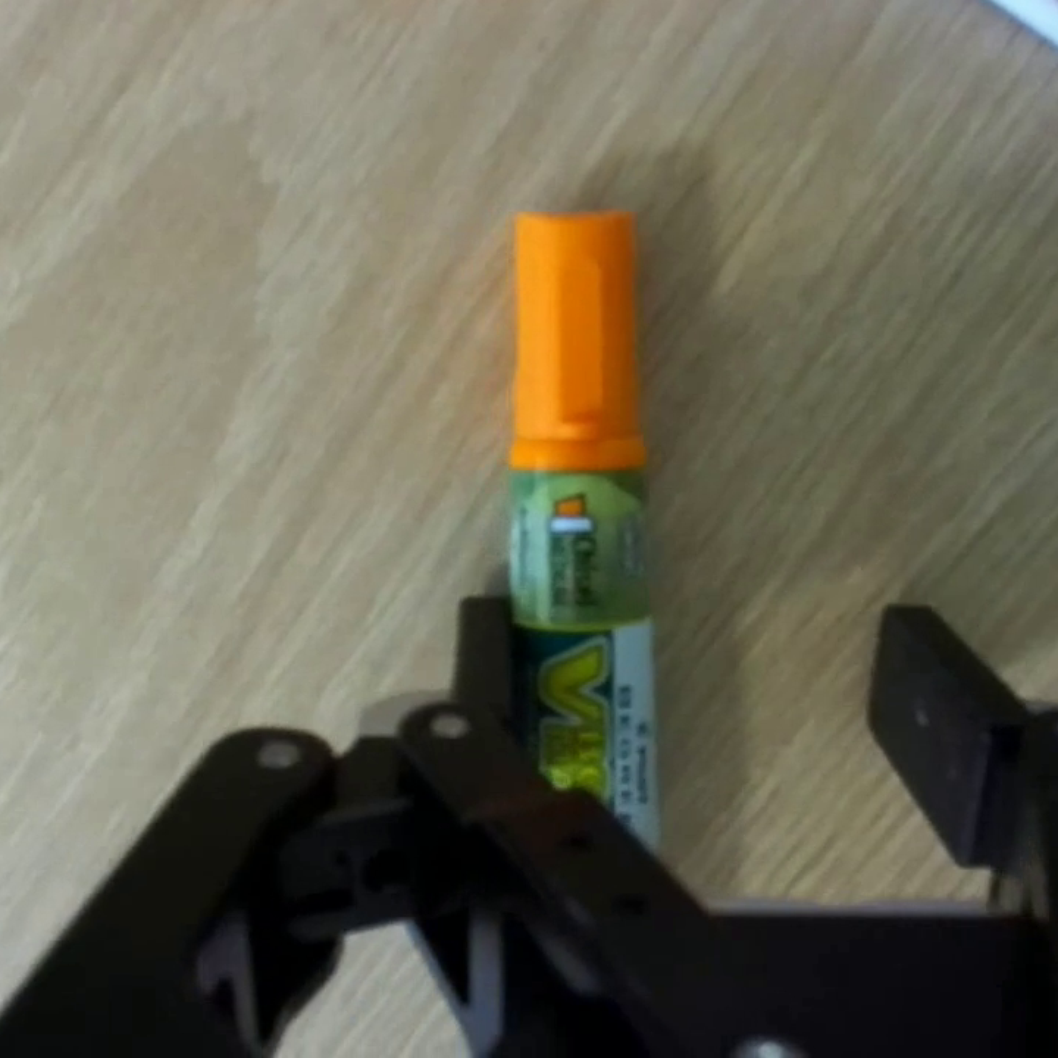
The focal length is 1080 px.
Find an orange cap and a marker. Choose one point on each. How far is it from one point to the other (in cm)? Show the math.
Orange cap: pixel (576, 288), depth ≈ 15.4 cm
Marker: pixel (576, 457), depth ≈ 15.6 cm
Difference in the image plane ≈ 2.4 cm
Depth difference = 15.6 − 15.4 = 0.2 cm
Distance = √(difference in the image plane² + depth difference²) = √(2.4² + 0.2²) = 2.4 cm
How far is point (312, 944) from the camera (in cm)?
11.6
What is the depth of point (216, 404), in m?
0.164
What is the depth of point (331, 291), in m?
0.162
